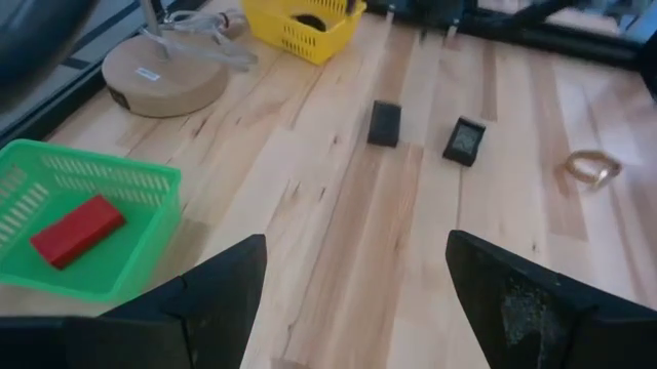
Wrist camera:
> Work out how far the green bin at [152, 231] is from the camera's viewpoint. Measure in mm. Roughly is fine. Use a full sentence.
The camera sees the green bin at [152, 231] at a depth of 249 millimeters.
> For my depth test, please say which of the surface at [249, 122] and the surface at [272, 40] is the farther object. Use a full sentence.
Given the surface at [249, 122] and the surface at [272, 40], the farther one from the lens is the surface at [272, 40].
> is the surface at [343, 55] behind the surface at [114, 146] depth-wise
yes
